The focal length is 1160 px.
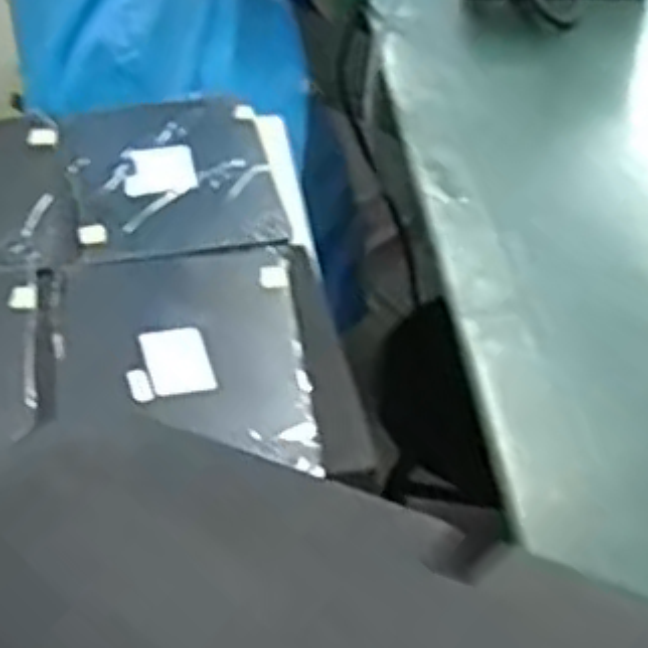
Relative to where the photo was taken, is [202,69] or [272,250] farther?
[202,69]

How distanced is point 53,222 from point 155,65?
38.5cm

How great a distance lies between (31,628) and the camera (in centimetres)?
34.6

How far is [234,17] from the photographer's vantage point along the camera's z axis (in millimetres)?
1303

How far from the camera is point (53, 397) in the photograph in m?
0.737

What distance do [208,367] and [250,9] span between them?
65.7cm

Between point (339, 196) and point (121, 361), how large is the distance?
55.7 centimetres

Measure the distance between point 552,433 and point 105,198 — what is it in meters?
0.491

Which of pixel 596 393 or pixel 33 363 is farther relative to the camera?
pixel 33 363

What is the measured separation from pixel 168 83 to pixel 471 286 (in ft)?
2.146

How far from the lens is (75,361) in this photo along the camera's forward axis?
0.776m

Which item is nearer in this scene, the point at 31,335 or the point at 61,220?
the point at 31,335

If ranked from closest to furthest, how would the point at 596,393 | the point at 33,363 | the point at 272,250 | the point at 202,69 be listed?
the point at 596,393 → the point at 33,363 → the point at 272,250 → the point at 202,69

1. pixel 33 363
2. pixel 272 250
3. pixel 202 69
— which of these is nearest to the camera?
pixel 33 363

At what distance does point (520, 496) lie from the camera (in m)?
0.573

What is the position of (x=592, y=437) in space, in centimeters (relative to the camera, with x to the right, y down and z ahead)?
(13.2, 5.7, 58.9)

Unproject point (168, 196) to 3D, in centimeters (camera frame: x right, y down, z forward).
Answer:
(-13.1, -10.6, 96.6)

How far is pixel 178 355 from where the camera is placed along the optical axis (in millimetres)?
795

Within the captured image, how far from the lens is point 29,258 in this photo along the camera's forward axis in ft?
2.917

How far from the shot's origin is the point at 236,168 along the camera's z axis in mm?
1004

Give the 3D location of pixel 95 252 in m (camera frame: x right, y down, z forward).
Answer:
(-0.180, -0.056, 0.904)

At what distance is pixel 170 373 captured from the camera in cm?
78.1

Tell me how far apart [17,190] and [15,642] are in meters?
0.693
